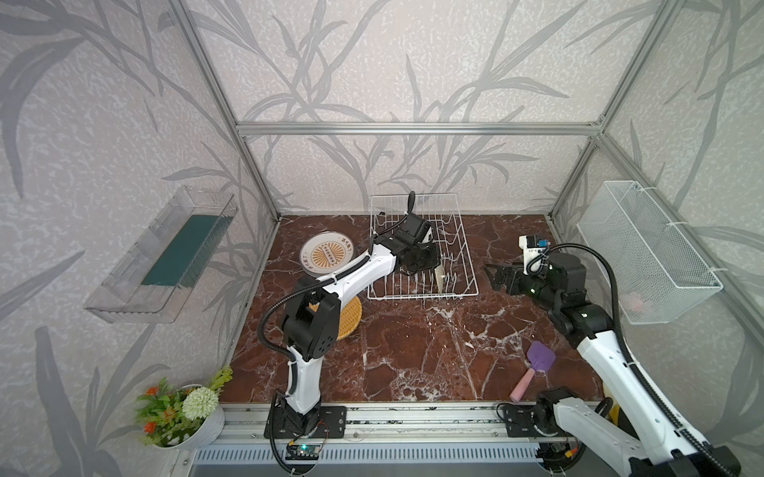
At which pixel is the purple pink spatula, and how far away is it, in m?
(542, 357), 0.856 m
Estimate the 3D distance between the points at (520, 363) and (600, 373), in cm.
38.0
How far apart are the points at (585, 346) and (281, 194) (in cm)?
112.4
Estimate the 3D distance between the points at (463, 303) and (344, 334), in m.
0.40
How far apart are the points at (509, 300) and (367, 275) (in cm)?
60.6
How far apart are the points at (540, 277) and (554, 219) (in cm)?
73.3
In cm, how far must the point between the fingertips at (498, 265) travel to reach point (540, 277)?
13.2
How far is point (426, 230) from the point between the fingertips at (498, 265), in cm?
21.7
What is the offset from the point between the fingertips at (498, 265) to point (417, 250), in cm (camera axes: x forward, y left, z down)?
-1.0, 21.5, -4.0
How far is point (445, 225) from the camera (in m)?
1.19
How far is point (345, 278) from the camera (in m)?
0.55
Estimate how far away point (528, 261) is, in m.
0.67
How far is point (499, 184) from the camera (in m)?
1.18
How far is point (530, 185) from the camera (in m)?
1.18
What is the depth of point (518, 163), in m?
1.10
